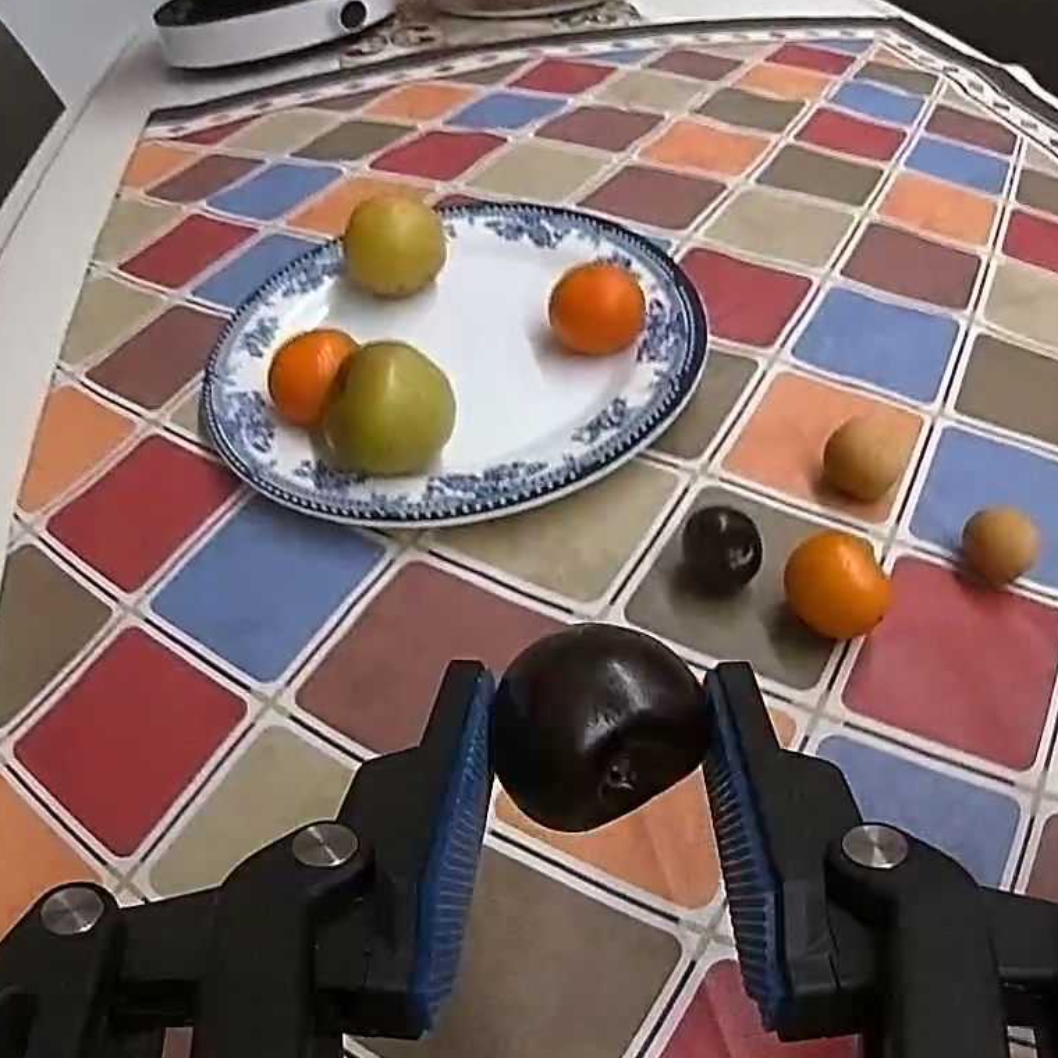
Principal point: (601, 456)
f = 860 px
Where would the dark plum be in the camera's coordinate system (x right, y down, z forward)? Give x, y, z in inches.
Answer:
(0.0, 1.4, 4.1)
